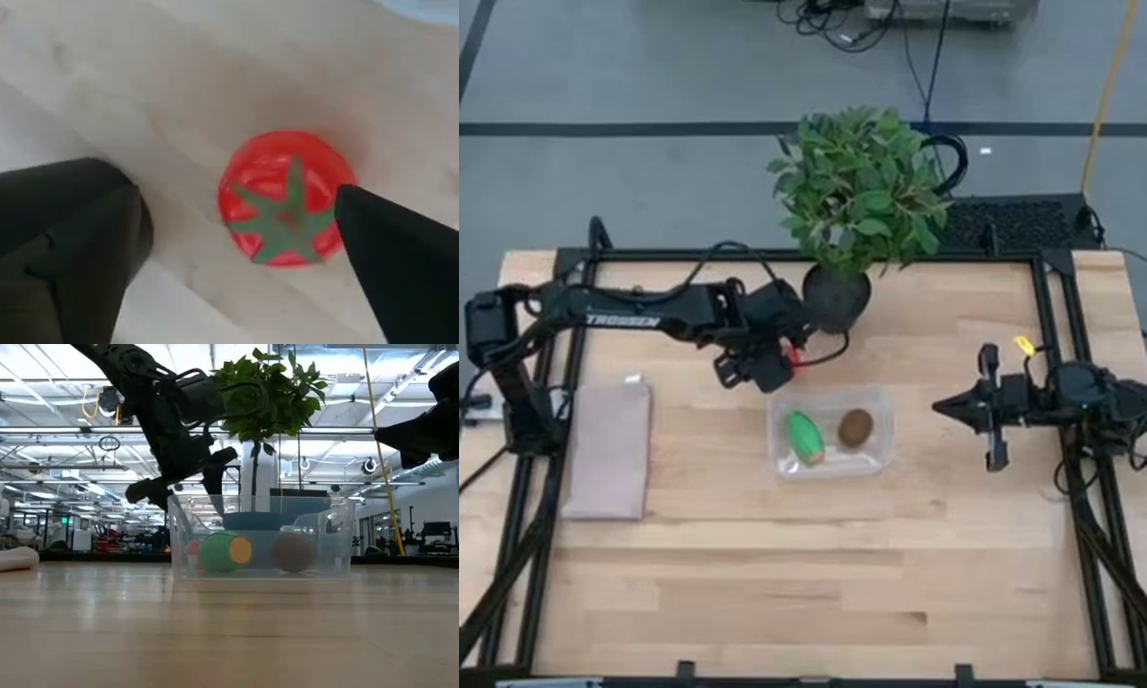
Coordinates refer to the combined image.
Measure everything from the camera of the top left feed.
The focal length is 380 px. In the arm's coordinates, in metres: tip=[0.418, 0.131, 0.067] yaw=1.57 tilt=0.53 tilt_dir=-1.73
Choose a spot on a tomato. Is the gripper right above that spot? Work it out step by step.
Tomato: at (285, 199)
Going straight down, the gripper lands at: (277, 173)
Offset right in the picture ≈ 0.004 m
Offset up in the picture ≈ -0.009 m
Picture right, in the arm's axes = (cos(yaw), sin(yaw)) = (cos(1.57), sin(1.57)) = (0.001, 1.000)
Picture up, in the arm's axes = (-sin(yaw), cos(yaw)) = (-1.000, 0.001)
Move = offset right * picture right + offset up * picture up = 0.004 * (0.001, 1.000) + (-0.009) * (-1.000, 0.001) = (0.009, 0.004) m
Goal = tip + move = (0.418, 0.131) + (0.009, 0.004) = (0.427, 0.135) m
Distance to move = sqrt(0.009^2 + 0.004^2) = 0.010 m
Lined up (within 0.02 m)? 0.010 < 0.02, so yes
